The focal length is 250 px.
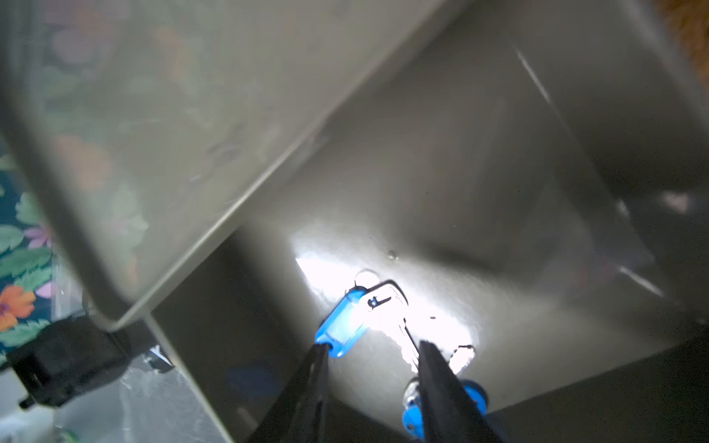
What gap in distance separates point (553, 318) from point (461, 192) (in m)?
0.072

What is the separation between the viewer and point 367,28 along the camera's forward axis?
62mm

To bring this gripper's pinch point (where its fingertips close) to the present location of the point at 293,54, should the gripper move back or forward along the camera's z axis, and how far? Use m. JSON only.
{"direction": "back", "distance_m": 0.028}

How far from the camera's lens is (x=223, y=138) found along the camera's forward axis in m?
0.081

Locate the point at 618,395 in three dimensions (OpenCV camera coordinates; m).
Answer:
(0.113, 0.075, 0.111)

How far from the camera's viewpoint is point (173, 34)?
3.18 inches

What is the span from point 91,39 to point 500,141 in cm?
16.8

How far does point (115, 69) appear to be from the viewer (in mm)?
91

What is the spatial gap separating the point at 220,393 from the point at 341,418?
80 mm

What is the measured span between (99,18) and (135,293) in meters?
0.098

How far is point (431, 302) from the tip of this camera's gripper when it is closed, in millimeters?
53

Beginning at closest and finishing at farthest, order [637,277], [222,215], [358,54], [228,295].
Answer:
[358,54], [222,215], [637,277], [228,295]

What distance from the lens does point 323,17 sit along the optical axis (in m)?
0.064

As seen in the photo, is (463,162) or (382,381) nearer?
(463,162)

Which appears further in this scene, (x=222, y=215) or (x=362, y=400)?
(x=362, y=400)

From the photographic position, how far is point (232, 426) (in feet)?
0.380

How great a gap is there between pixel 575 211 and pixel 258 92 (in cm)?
13.4

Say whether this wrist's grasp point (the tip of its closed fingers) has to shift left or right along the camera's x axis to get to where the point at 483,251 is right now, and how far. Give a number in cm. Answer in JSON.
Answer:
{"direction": "right", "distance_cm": 5.8}

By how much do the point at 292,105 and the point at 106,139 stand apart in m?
0.085

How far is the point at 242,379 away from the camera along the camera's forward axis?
0.429ft

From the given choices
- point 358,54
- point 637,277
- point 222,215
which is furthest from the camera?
point 637,277

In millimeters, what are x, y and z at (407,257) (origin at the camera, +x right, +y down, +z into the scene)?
(23, 21, 134)

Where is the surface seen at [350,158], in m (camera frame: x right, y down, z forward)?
(-0.008, -0.029, 0.133)

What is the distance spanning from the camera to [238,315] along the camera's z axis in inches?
5.73

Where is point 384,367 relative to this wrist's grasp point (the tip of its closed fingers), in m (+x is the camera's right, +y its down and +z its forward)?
(0.011, 0.034, 0.054)

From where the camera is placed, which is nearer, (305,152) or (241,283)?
(305,152)

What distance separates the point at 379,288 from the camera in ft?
0.460
